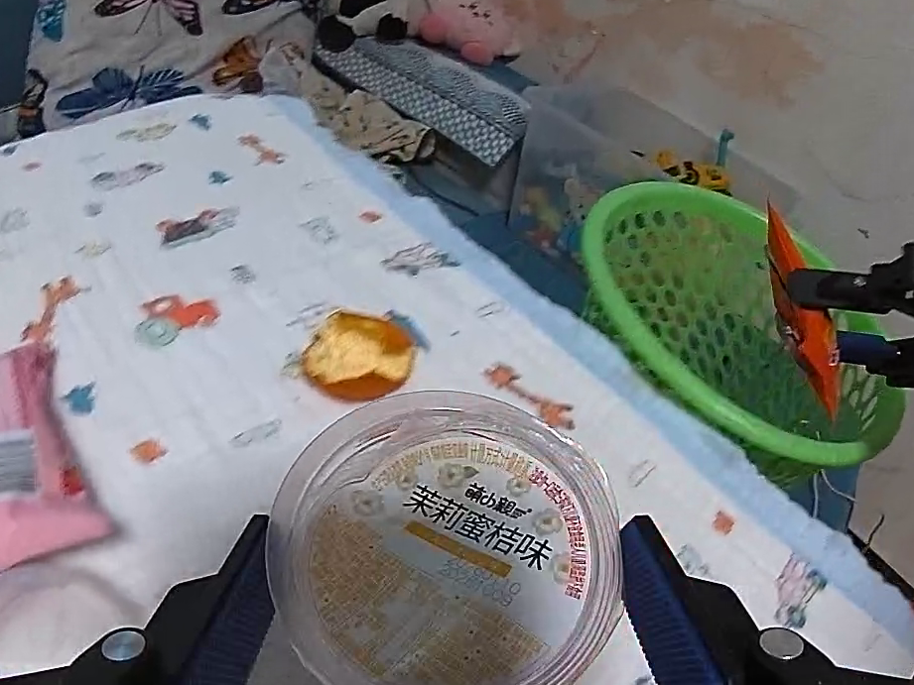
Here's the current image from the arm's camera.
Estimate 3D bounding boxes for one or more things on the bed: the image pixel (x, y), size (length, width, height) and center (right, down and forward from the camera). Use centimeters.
crumpled gold wrapper: [351, 356], [4.8, 3.9, 2.3], [-4.5, 1.0, 27.8] cm

